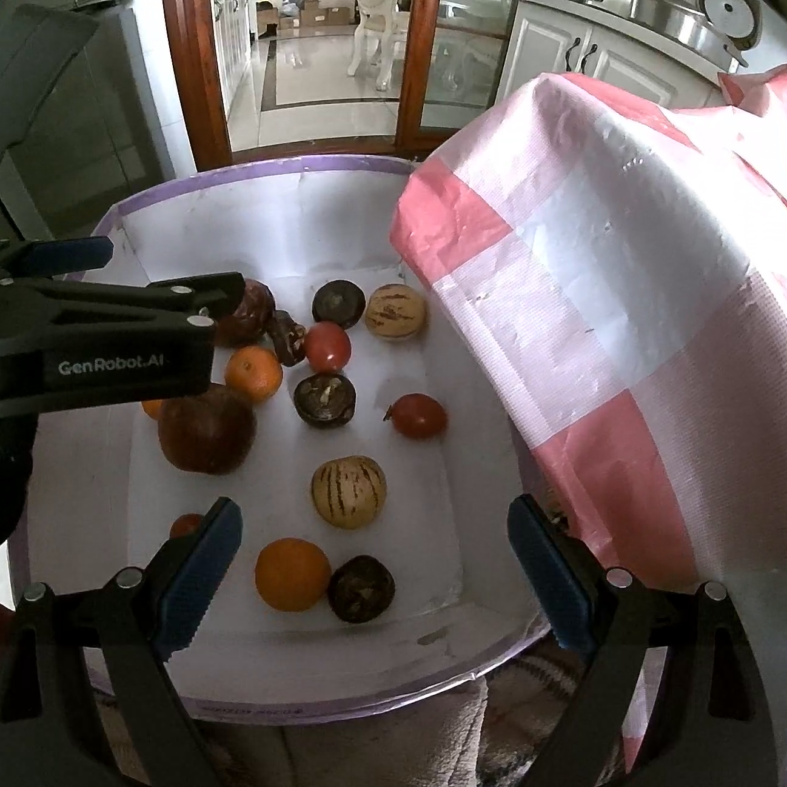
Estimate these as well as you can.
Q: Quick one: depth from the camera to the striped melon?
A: 9 inches
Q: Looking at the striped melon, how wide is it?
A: 2 inches
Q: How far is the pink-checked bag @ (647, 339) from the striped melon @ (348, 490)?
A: 7 inches
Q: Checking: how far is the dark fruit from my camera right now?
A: 8 inches
